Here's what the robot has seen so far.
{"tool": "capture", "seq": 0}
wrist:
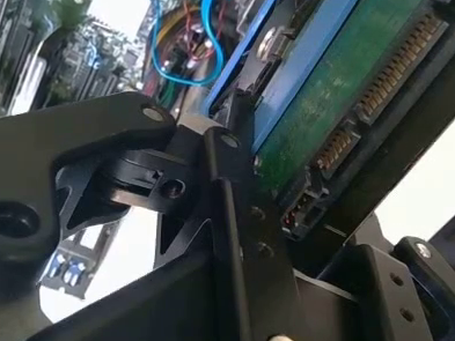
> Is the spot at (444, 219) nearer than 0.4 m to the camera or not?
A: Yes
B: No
B
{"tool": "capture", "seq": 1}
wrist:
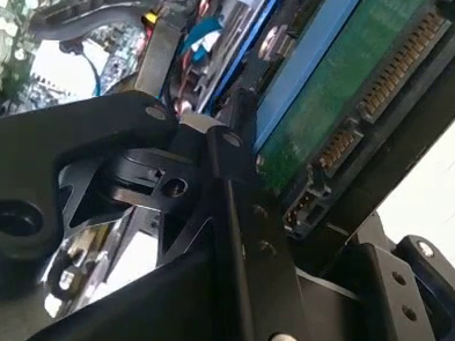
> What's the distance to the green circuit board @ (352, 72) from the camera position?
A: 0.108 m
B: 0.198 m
A
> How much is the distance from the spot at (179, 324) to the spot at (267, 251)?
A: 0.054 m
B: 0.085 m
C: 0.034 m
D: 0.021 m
D
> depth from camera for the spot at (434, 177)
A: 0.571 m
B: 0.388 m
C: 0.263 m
B
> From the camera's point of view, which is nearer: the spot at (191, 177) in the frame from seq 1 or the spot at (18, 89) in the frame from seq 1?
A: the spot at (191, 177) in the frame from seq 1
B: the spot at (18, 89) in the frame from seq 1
A
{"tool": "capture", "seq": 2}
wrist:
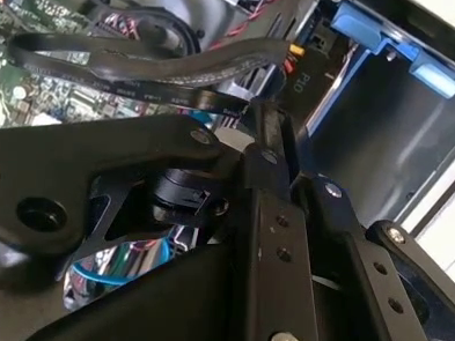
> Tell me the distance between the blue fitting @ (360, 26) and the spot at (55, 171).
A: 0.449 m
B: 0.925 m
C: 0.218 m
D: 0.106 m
D
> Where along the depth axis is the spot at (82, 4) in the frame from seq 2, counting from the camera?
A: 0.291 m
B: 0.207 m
A
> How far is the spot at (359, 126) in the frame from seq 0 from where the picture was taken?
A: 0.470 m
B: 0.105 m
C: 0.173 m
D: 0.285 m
B
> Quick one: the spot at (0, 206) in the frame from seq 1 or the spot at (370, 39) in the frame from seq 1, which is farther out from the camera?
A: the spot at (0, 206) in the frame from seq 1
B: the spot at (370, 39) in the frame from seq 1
B
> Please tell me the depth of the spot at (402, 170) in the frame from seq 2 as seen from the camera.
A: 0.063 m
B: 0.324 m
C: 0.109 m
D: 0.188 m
D
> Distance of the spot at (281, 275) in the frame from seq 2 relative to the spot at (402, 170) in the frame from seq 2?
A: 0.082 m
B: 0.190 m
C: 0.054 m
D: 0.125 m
D
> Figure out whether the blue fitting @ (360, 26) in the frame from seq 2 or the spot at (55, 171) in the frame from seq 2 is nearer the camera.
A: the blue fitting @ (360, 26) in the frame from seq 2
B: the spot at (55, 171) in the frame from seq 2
B
